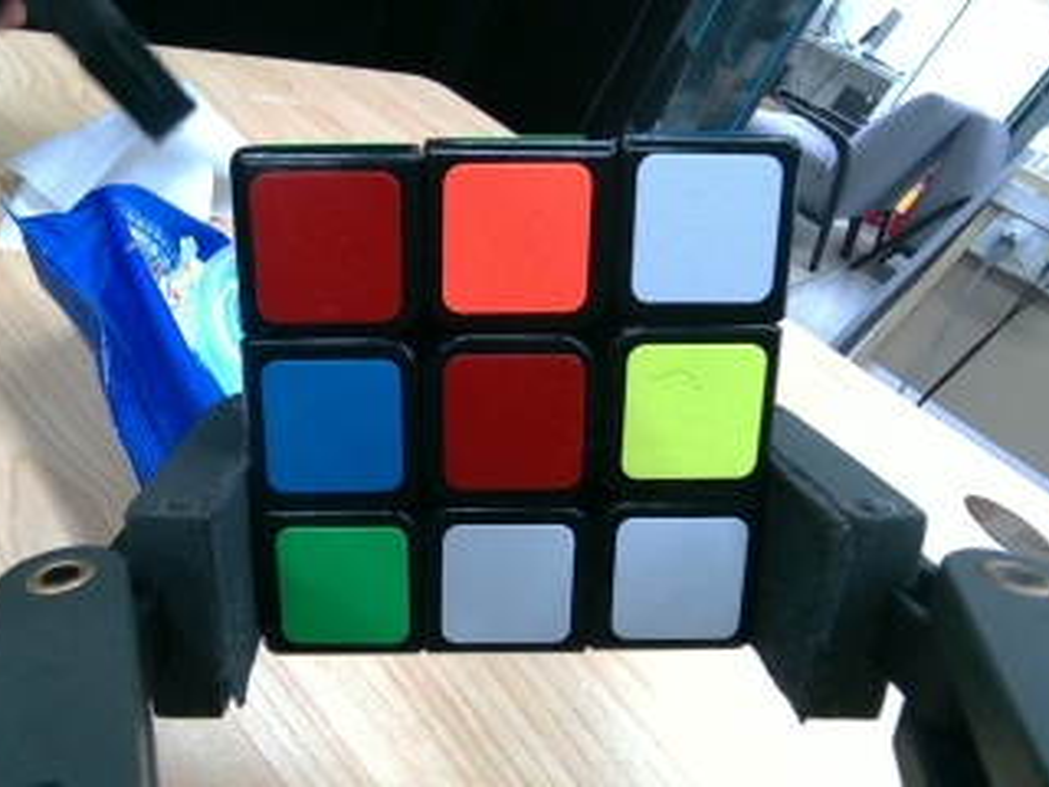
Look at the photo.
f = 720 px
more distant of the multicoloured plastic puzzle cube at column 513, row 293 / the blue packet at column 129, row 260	the blue packet
